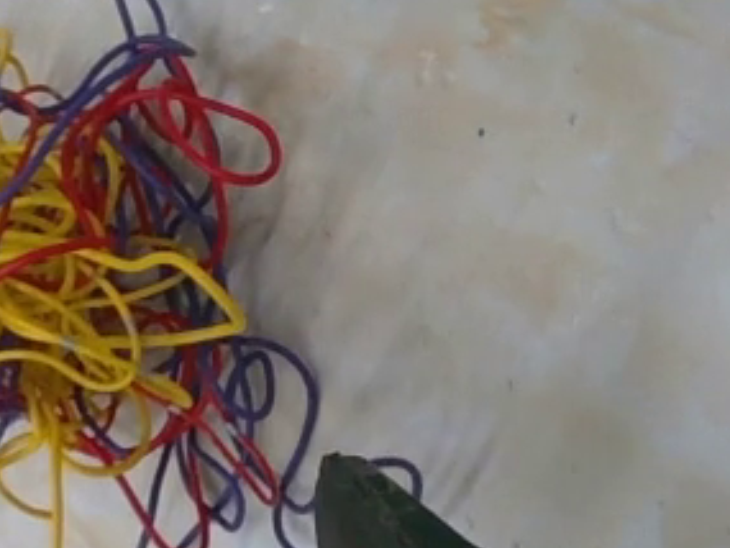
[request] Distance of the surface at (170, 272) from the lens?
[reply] Approximately 8.1 in.
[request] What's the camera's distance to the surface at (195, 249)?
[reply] 9.2 in.
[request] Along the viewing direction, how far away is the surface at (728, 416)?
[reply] Somewhere near 8.1 in.
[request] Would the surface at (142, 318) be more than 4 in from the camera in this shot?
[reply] yep
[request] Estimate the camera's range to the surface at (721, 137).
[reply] Depth: 8.1 in.
